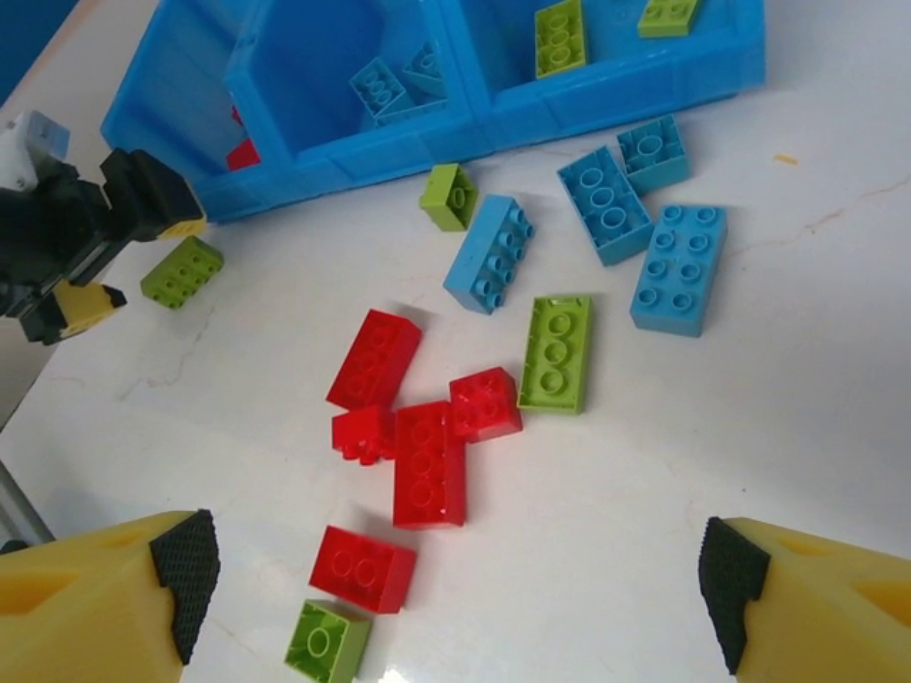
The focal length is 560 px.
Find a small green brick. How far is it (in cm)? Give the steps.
Location: (325, 643)
Opposite edges: (294, 632), (362, 653)
Size in pixels = sqrt((362 - 294)**2 + (653 - 632)**2) = 71 px
True size ~ 3.7 cm
Depth = focal length * true size / size in pixels = 560 * 3.7 / 71 = 29.2 cm
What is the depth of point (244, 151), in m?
0.470
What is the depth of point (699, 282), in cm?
26.4
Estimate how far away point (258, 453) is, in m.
0.378
